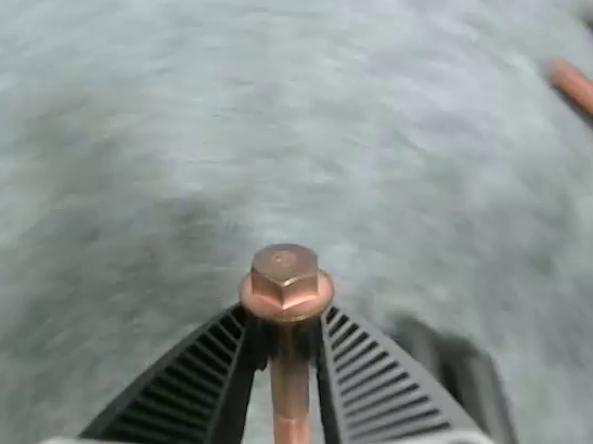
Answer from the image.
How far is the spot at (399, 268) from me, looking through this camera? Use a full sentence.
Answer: The range from the camera to the spot at (399, 268) is 18.7 centimetres.
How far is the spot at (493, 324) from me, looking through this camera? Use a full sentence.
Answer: The range from the camera to the spot at (493, 324) is 17.7 centimetres.
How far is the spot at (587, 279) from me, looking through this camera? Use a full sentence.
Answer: The range from the camera to the spot at (587, 279) is 17.7 centimetres.
